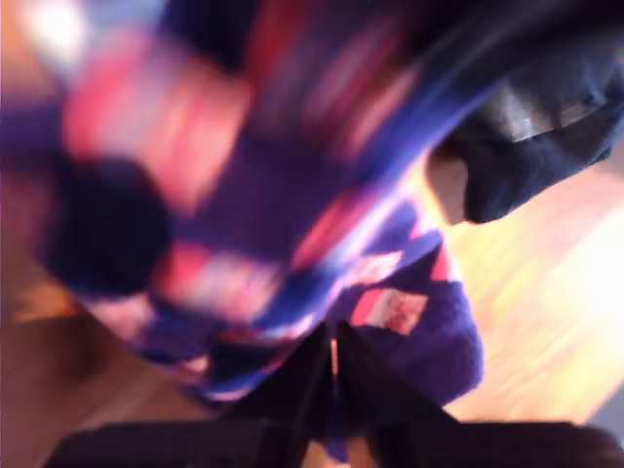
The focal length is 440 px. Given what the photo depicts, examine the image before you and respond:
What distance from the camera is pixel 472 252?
7.68 inches

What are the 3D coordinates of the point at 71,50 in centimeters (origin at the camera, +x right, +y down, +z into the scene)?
(-8.0, -6.2, 14.2)

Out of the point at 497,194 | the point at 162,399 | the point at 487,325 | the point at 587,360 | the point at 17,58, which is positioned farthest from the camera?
the point at 587,360

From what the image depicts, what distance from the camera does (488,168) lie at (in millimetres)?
182

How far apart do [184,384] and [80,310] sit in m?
0.045

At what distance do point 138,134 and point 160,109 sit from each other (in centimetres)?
1.1

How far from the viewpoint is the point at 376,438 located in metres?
0.076

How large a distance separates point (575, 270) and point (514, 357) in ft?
0.173

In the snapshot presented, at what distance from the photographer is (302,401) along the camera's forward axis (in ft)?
0.282

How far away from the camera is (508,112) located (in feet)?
0.580

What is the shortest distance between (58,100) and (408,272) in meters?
0.140

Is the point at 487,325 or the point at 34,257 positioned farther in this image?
the point at 487,325

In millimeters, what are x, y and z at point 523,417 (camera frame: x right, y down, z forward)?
(100, 88, 223)

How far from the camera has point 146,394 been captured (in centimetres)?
15.9

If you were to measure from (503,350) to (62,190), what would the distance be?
0.643 feet

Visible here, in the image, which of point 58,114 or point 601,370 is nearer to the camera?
point 58,114

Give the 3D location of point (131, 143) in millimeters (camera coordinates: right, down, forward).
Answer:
(-66, -34, 153)

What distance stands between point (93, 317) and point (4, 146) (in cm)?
6.1

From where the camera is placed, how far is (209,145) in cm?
15.8

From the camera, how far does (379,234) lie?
0.175 m

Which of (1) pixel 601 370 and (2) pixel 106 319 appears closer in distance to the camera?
(2) pixel 106 319

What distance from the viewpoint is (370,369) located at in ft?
0.325

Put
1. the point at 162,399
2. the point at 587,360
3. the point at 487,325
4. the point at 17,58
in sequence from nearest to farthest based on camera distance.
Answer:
the point at 17,58
the point at 162,399
the point at 487,325
the point at 587,360
